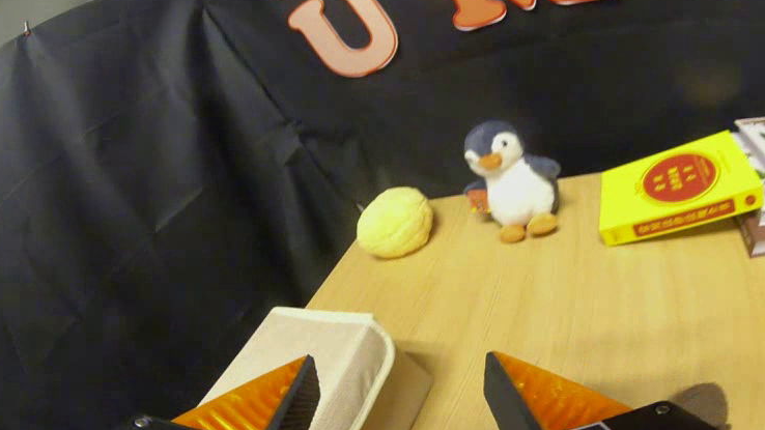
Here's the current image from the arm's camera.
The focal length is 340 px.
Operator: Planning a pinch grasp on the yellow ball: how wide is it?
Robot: 150 mm
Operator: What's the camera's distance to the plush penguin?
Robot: 555 mm
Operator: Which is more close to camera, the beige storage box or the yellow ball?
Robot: the beige storage box
